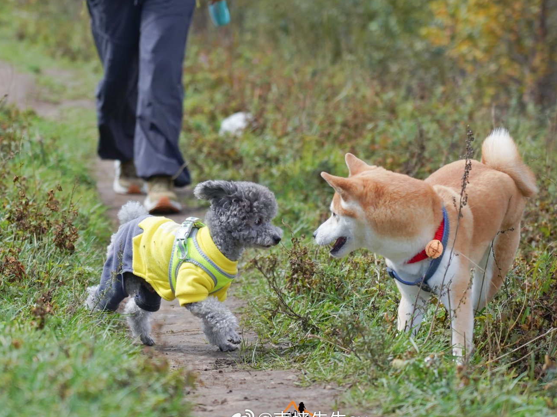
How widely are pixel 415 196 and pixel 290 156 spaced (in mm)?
6547

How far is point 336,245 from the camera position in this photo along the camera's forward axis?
6677mm

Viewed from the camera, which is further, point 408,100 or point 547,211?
point 408,100

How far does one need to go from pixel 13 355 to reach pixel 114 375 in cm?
37

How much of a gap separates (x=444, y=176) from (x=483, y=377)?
1.97m

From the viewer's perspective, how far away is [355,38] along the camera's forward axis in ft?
78.2

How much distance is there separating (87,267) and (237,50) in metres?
15.1

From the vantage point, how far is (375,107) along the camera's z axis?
16016mm

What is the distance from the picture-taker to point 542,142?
46.1 ft

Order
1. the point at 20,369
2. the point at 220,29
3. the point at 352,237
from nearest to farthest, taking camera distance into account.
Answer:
1. the point at 20,369
2. the point at 352,237
3. the point at 220,29

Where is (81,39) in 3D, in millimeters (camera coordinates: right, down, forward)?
(-3750, -3219, 26318)

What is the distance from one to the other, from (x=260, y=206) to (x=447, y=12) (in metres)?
13.0

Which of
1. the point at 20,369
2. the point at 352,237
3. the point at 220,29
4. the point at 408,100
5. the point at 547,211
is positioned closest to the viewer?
the point at 20,369

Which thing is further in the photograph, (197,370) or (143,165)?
(143,165)

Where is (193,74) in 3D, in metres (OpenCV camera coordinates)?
(-1.24, -1.95, 20.16)

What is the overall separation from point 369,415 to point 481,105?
12121 mm

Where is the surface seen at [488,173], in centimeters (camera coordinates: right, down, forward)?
(113, -19, 741)

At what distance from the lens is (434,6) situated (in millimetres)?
20092

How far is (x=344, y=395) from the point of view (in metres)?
5.85

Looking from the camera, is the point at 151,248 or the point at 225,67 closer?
the point at 151,248

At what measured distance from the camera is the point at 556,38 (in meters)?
19.3

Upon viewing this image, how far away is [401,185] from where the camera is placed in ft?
21.2

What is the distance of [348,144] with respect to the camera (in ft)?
44.3
